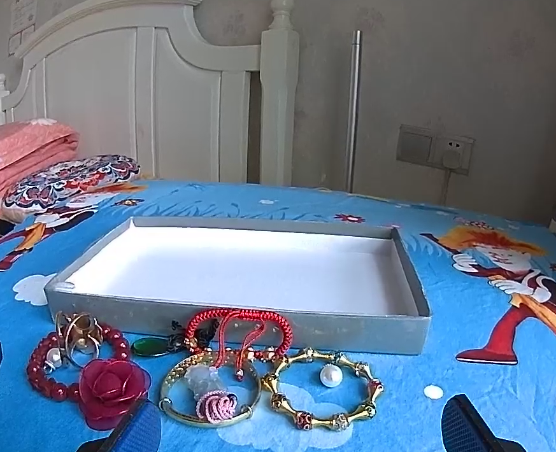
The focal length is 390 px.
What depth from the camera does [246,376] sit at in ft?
0.771

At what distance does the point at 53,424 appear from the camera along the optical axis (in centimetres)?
18.6

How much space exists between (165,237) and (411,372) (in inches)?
11.56

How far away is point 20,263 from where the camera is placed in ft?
1.299

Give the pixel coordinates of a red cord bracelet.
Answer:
[239,331]

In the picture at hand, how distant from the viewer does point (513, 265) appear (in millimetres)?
412

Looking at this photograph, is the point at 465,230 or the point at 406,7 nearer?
the point at 465,230

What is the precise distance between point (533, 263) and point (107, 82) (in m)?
1.286

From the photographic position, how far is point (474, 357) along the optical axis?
0.820 feet

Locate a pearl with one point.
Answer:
[331, 375]

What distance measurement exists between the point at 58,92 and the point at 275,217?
1270mm

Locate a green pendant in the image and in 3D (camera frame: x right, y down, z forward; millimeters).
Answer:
[148, 349], at (-90, 82, 251)

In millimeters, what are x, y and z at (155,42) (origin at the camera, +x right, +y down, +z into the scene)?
(-366, -564, 1058)

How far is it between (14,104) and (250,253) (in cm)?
173.0

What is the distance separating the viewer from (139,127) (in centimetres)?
117.2

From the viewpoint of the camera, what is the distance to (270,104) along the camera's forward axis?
3.104ft

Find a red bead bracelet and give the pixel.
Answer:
(45, 382)

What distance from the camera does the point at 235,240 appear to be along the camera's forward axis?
0.415m

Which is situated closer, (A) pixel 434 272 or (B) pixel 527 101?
(A) pixel 434 272

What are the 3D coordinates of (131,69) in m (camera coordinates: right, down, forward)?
(-0.461, -0.512, 1.123)

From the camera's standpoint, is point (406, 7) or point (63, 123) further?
point (63, 123)
